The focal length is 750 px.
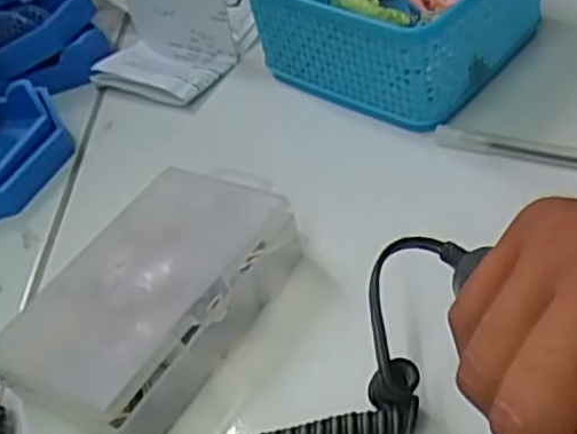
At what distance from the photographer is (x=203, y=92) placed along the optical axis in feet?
1.50

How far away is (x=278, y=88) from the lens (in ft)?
1.48

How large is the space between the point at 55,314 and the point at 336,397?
0.12 metres

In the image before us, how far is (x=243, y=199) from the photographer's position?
34.1 cm

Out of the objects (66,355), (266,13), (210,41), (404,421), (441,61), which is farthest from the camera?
(210,41)

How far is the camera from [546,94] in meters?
0.42

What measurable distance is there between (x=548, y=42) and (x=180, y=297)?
269mm

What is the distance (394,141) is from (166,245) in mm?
144

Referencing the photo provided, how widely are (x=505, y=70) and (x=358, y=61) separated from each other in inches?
3.59

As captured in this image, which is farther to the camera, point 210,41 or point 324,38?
point 210,41

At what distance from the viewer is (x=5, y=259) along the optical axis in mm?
397

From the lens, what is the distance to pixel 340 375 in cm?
31.0

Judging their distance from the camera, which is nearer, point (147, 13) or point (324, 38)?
point (324, 38)

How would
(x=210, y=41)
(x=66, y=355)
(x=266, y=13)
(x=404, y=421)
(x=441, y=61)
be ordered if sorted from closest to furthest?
(x=404, y=421) → (x=66, y=355) → (x=441, y=61) → (x=266, y=13) → (x=210, y=41)

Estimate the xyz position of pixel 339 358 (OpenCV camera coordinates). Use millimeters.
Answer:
(22, 60, 315)

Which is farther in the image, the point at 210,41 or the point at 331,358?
the point at 210,41

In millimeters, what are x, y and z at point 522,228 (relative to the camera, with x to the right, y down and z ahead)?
(66, 3, 207)

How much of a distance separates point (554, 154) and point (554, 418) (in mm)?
219

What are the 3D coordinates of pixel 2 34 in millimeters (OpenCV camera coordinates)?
(-158, -103, 460)

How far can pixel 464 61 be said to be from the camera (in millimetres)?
387

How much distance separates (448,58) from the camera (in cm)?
37.3

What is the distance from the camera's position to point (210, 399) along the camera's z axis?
1.014ft

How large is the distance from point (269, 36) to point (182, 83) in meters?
0.06
